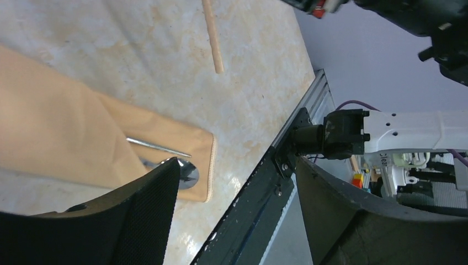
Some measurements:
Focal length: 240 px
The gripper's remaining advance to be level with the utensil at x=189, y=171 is 0.061 m.
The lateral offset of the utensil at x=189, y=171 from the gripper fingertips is 0.056 m left.
